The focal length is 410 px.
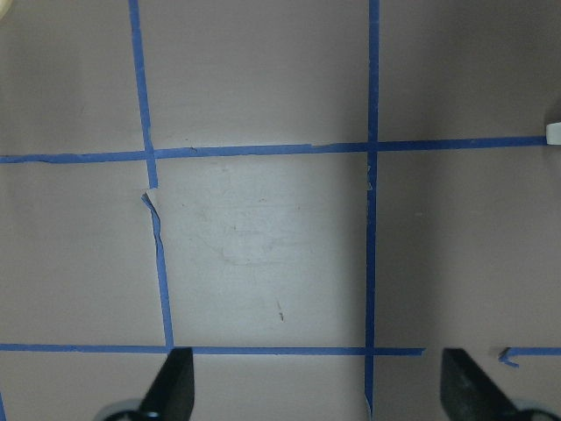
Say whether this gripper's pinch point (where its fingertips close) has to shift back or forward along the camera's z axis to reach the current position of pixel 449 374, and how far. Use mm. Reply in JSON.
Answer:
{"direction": "back", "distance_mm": 22}

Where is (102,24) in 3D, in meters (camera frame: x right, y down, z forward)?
(-0.185, -0.192, 0.416)

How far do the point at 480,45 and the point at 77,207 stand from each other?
459 millimetres

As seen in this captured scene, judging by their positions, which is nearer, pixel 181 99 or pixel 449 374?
pixel 449 374

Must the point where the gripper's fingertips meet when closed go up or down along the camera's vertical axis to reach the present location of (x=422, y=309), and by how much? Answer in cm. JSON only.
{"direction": "down", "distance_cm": 5.2}

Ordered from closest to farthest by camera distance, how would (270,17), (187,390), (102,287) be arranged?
(187,390), (270,17), (102,287)

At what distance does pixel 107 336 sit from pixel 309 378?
252 millimetres

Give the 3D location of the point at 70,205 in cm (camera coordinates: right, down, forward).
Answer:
(-24.2, -0.7, 46.3)

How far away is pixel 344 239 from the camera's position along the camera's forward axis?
448 millimetres

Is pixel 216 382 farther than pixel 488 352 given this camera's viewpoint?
Yes

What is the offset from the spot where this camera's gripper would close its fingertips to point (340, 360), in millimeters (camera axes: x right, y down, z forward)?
(56, 118, 322)

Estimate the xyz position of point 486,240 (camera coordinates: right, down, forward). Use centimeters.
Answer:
(22.0, 3.1, 43.8)

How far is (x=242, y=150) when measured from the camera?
0.434 meters

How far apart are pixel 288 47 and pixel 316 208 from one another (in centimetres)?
16.7

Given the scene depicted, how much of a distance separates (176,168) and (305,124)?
0.148 m

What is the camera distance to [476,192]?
1.401 ft

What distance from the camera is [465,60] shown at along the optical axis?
399 mm

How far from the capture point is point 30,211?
0.468 m

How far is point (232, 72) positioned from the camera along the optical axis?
0.418 metres

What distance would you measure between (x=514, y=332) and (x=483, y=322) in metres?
0.038

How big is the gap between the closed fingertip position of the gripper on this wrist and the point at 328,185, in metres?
0.292

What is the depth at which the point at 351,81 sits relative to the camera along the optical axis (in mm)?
411

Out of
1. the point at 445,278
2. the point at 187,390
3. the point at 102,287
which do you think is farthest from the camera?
the point at 102,287

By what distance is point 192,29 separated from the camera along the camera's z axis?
1.349ft

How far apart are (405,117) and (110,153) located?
0.317m

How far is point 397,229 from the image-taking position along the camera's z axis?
1.450ft

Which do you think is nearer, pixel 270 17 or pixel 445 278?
pixel 270 17
